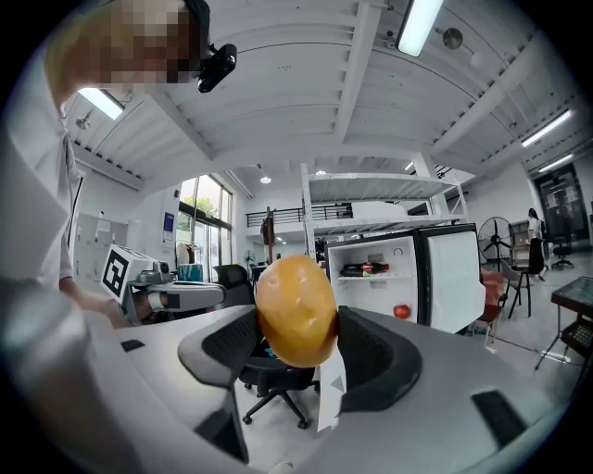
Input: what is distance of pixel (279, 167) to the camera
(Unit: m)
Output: Depth: 5.41 meters.
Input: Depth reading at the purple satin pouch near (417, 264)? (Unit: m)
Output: This photo doesn't show any purple satin pouch.
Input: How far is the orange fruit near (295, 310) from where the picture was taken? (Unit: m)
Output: Roughly 0.08 meters from the viewpoint.
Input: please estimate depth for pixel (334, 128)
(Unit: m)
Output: Close to 1.63 meters.
